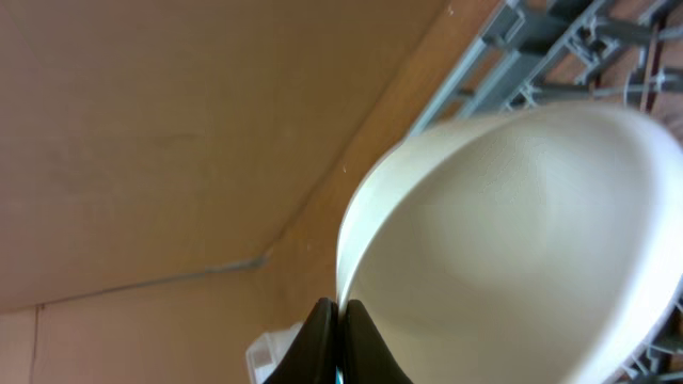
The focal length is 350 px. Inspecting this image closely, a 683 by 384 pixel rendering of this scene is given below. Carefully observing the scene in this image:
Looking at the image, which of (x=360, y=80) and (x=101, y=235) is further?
(x=101, y=235)

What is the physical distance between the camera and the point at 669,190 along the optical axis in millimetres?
110

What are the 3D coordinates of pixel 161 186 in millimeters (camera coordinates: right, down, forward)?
(-304, -8, 594)

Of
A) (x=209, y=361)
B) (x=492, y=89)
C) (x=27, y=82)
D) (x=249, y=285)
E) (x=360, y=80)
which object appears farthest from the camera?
(x=249, y=285)

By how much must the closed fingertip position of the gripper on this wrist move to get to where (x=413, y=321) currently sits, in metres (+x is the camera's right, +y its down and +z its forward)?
(0.030, 0.016, 0.041)

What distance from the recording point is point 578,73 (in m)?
0.287

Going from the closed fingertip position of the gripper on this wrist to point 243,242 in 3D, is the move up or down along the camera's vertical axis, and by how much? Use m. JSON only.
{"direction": "down", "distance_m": 0.120}

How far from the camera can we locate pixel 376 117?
0.560 m

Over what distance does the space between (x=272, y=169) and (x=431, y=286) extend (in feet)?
1.812

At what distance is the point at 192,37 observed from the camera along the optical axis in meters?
0.351

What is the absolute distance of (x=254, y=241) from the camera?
1.046 m

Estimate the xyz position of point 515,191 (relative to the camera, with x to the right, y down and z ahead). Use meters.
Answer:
(0.065, 0.000, 0.127)

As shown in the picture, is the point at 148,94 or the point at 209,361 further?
the point at 209,361

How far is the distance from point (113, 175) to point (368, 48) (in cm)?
41.9

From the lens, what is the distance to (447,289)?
138 mm

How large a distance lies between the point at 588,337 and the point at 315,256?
703 mm

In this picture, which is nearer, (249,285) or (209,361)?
(209,361)

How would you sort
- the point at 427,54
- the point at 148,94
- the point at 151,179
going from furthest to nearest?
1. the point at 151,179
2. the point at 427,54
3. the point at 148,94

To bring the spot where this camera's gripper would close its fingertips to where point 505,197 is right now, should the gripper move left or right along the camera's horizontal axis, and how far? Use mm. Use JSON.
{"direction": "right", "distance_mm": 62}

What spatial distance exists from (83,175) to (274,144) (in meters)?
0.282

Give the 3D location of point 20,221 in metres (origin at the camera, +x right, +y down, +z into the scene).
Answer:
(-0.516, 0.050, 0.557)

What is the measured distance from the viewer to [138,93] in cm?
39.3

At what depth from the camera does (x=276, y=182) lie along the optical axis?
719mm

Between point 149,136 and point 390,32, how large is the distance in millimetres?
344

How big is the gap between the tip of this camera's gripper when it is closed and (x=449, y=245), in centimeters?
6.1

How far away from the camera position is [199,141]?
51.4 cm

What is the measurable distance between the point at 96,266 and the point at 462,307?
956mm
